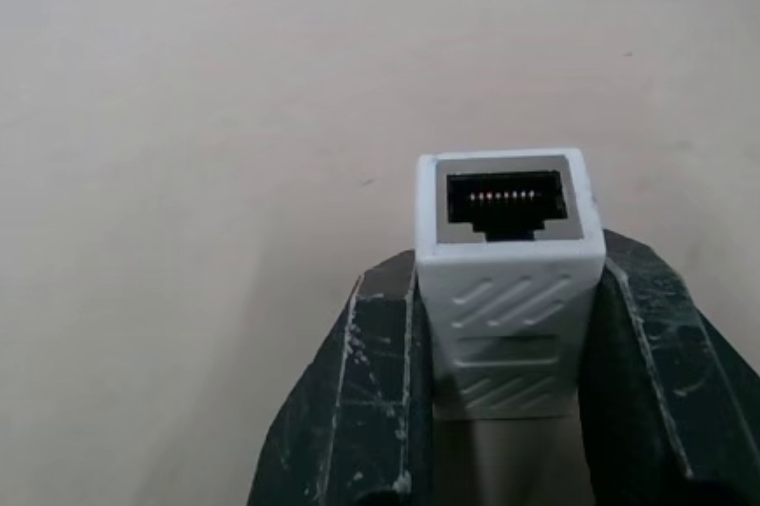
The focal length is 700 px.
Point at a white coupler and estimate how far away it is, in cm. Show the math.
Position in the image: (510, 274)
Opposite edges: (419, 287), (600, 281)
Size in the image = sqrt((600 - 419)**2 + (287 - 281)**2) = 181 px
True size ~ 2.0 cm
Distance from the camera = focal length * true size / size in the image = 700 * 2.0 / 181 = 7.7 cm
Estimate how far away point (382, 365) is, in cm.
6.7
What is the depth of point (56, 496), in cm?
8.9
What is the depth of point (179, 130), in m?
0.14
